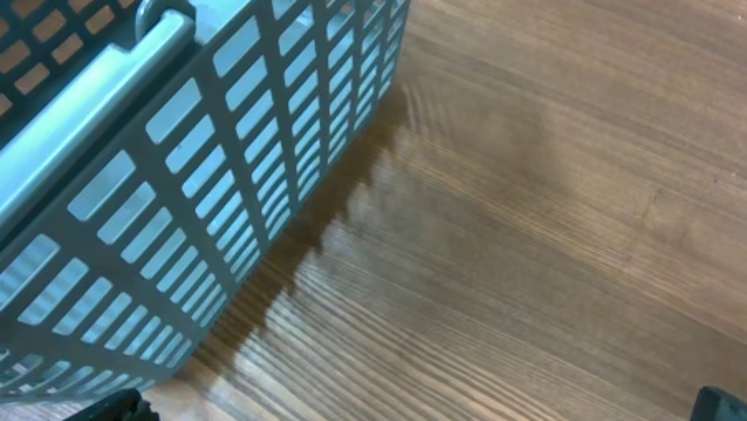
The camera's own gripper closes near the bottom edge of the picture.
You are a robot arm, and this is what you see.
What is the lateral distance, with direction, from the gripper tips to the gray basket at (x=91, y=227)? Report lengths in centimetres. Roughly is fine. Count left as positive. +11
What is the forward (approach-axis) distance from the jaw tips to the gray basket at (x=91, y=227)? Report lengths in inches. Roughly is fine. 4
